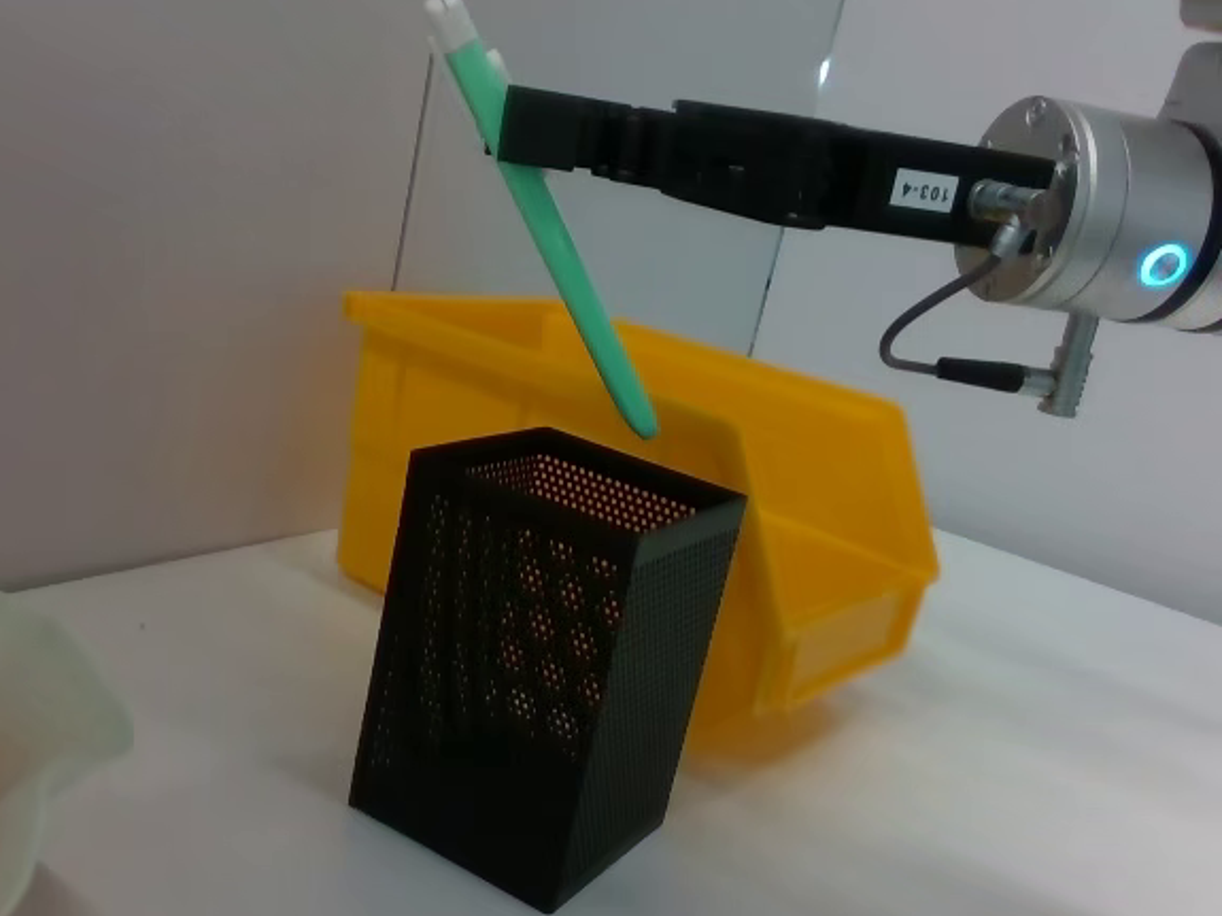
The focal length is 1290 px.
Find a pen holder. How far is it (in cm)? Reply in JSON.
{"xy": [557, 568], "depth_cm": 32.6}
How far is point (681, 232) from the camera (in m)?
0.78
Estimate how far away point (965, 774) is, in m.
0.49
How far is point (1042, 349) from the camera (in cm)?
82.2
